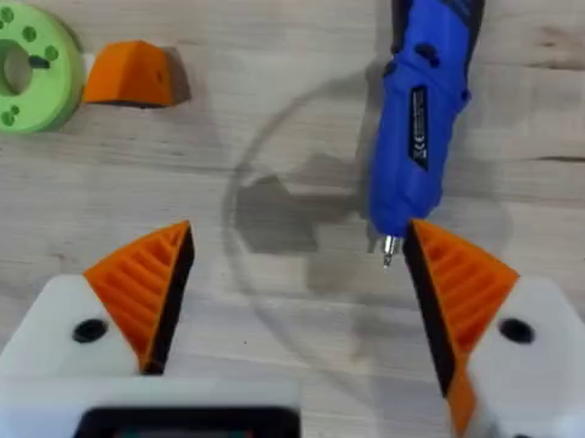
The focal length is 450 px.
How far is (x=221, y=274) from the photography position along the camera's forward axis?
345mm

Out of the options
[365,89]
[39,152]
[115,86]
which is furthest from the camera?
[39,152]

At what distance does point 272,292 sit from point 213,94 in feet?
0.506

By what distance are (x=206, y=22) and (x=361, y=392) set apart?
0.301m

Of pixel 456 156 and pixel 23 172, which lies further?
pixel 23 172

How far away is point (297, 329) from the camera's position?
34.9 centimetres

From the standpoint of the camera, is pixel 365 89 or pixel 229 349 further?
pixel 229 349

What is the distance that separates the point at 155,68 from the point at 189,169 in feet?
0.250

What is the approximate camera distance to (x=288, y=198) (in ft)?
1.077

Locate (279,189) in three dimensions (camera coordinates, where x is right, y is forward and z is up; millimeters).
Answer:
(-10, 327, 22)

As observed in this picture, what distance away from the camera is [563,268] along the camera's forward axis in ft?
1.057

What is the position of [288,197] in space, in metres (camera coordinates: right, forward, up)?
(-0.003, 0.328, 0.016)

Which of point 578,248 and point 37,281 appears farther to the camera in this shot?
point 37,281

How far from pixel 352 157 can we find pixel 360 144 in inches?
0.42

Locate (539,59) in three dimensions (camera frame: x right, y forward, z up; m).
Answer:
(0.164, 0.295, 0.107)

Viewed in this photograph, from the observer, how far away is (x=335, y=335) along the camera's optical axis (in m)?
0.347

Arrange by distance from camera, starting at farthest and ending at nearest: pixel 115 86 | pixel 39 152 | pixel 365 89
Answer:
pixel 39 152
pixel 365 89
pixel 115 86

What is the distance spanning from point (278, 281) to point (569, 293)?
0.699 feet

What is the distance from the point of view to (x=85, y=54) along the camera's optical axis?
31.8 cm

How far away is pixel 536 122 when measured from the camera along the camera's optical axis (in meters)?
0.303

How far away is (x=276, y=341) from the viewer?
0.352m

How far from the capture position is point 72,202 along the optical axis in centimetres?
34.3

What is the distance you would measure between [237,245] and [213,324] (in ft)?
0.224
